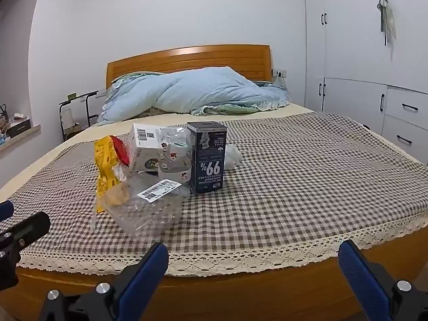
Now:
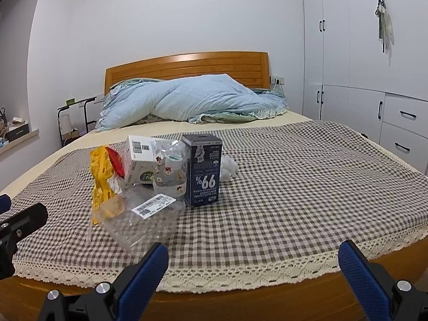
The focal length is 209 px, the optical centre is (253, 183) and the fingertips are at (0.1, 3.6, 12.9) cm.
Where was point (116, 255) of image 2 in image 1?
[121, 241]
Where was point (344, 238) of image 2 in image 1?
[347, 223]
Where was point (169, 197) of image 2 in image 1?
[175, 182]
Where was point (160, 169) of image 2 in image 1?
[165, 155]
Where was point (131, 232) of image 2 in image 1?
[137, 215]
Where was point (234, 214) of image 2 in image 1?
[238, 200]
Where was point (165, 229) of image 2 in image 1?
[170, 215]
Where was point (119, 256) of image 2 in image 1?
[124, 242]
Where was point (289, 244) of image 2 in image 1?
[293, 228]
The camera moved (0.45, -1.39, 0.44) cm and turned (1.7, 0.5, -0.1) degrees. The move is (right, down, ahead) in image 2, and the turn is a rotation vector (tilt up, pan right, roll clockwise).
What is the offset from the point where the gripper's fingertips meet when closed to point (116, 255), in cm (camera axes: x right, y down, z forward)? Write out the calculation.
Same point in image 1: (121, 241)
Lens distortion: too large to triangulate
Depth ≈ 25.7 cm
Right of the camera ≈ -21.0 cm
Down from the camera ≈ 11.0 cm
From the fingertips = (right, down, depth) - fingertips = (-21.0, 11.0, 25.7) - (0.1, 3.6, 12.9) = (-21.1, 7.4, 12.8) cm
Is that point where the fingertips would close? no
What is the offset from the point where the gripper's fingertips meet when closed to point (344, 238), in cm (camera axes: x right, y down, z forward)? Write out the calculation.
Same point in image 1: (347, 223)
Lens distortion: too large to triangulate
Depth ≈ 31.3 cm
Right of the camera ≈ 15.0 cm
Down from the camera ≈ 9.1 cm
From the fingertips = (right, down, depth) - fingertips = (15.0, 9.1, 31.3) - (0.1, 3.6, 12.9) = (14.9, 5.5, 18.4) cm
Is that point where the fingertips would close? no
